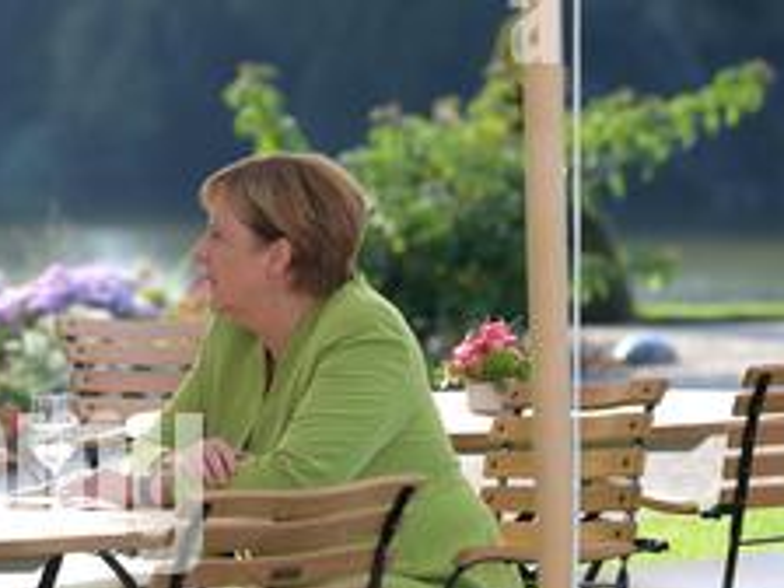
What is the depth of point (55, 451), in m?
8.594
